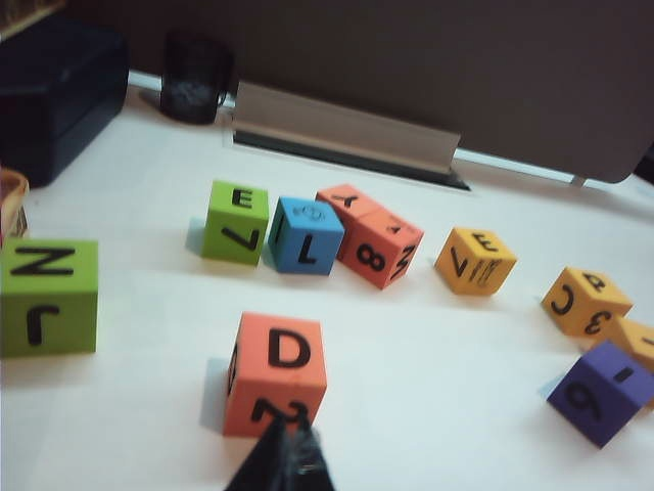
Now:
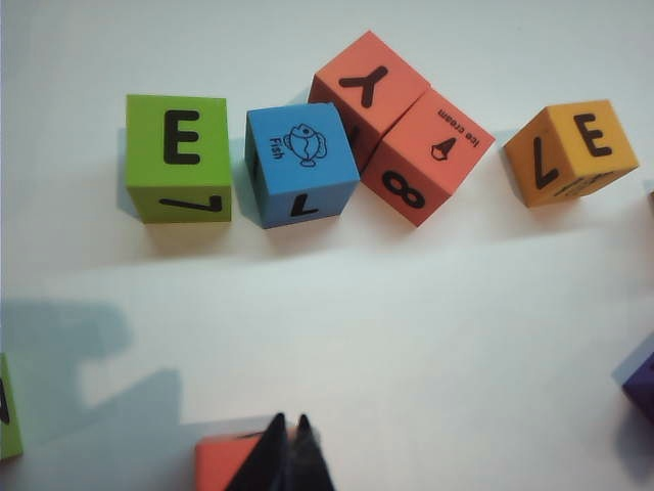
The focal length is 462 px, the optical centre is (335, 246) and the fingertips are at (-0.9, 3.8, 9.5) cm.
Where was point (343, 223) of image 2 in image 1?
[330, 281]
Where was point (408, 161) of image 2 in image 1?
[373, 231]
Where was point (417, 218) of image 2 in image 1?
[380, 281]
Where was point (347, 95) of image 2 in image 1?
[336, 201]
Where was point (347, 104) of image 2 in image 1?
[336, 205]
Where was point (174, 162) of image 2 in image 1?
[237, 205]
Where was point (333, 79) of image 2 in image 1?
[328, 194]
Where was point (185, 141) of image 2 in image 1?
[244, 200]
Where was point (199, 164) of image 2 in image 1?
[251, 208]
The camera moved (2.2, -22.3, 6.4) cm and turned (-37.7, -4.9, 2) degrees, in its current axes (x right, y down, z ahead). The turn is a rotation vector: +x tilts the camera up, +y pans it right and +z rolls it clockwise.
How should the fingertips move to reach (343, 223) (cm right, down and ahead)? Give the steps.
In image 1: (330, 281)
Lens distortion: small
Without the rotation = (330, 281) rotated by (37.7, 4.9, -2) degrees = (369, -59)
Disparity in y = -59 - 223 = -282 px
Pixels from centre = -59 - 246 = -305 px
Depth = (focal length * move down - pixels from centre * move ahead) / disparity = (462 * (-22.3) - (-305) * 6.4) / (-282) = (-10302.6 - (-1952)) / (-282) = -8350.6 / (-282) = 29.6 cm
Right of the camera = (x - centre x) * depth / focal length = (343 - 335) * 29.6 / 462 = 0.5 cm
Down from the camera = (y - centre y) * depth / focal length = (223 - 246) * 29.6 / 462 = -1.5 cm
Offset = (right, down, depth) - fingertips = (0.5, -1.5, 29.6) - (-0.9, 3.8, 9.5) = (1.4, -5.3, 20.1) cm
Between the fingers? no
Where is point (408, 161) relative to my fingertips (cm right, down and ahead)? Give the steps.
In image 1: (373, 231)
Lens distortion: small
Without the rotation = (373, 231) rotated by (37.7, 4.9, -2) degrees = (425, -142)
Disparity in y = -142 - 161 = -303 px
Pixels from centre = -142 - 246 = -388 px
Depth = (focal length * move down - pixels from centre * move ahead) / disparity = (462 * (-22.3) - (-388) * 6.4) / (-303) = (-10302.6 - (-2483.2)) / (-303) = -7819.4 / (-303) = 25.8 cm
Right of the camera = (x - centre x) * depth / focal length = (408 - 335) * 25.8 / 462 = 4.1 cm
Down from the camera = (y - centre y) * depth / focal length = (161 - 246) * 25.8 / 462 = -4.7 cm
Offset = (right, down, depth) - fingertips = (4.1, -4.7, 25.8) - (-0.9, 3.8, 9.5) = (5.0, -8.5, 16.3) cm
Between the fingers? no
